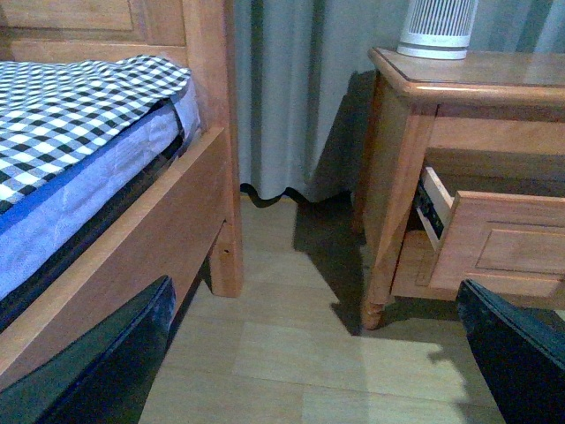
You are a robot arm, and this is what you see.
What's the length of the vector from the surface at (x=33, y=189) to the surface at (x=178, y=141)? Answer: approximately 246 millimeters
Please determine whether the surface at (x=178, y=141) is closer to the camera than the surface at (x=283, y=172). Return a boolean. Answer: true
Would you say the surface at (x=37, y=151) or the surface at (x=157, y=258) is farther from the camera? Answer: the surface at (x=157, y=258)
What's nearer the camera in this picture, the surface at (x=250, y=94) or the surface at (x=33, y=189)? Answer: the surface at (x=33, y=189)
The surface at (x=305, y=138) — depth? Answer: approximately 997 millimeters
